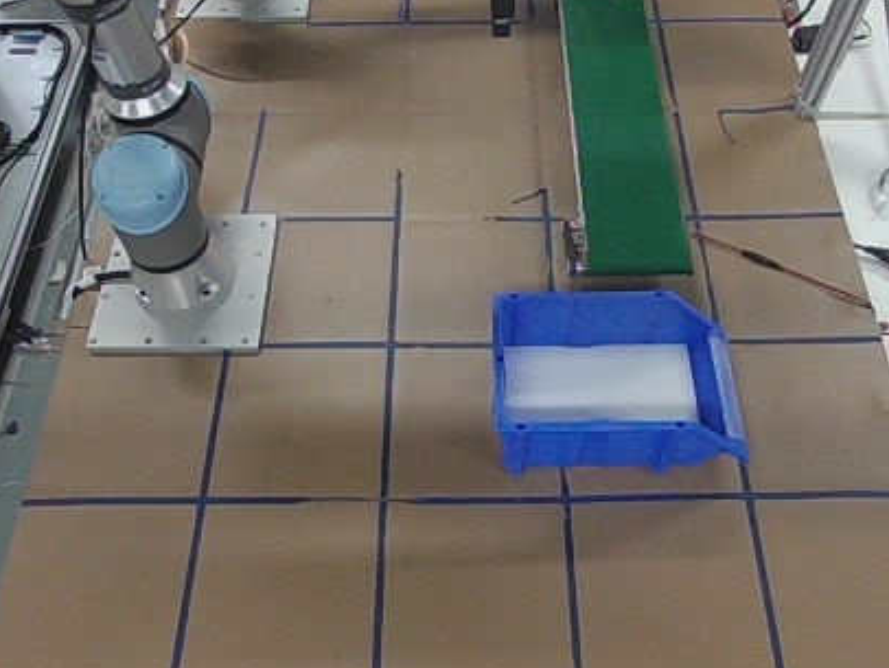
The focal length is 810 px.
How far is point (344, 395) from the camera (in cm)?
114.3
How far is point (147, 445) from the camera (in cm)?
110.3
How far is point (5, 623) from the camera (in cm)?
98.6
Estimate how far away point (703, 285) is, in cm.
122.7
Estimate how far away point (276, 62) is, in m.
1.49
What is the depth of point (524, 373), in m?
1.12
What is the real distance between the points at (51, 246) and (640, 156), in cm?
176.9
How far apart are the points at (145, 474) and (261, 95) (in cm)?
73.5
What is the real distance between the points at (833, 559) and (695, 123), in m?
0.77
